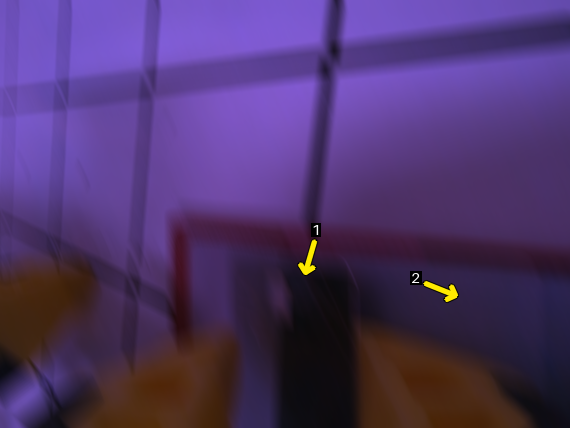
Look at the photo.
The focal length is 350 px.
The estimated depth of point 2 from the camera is 9 cm.
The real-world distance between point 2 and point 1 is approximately 4 cm.
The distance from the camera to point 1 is 10 cm.
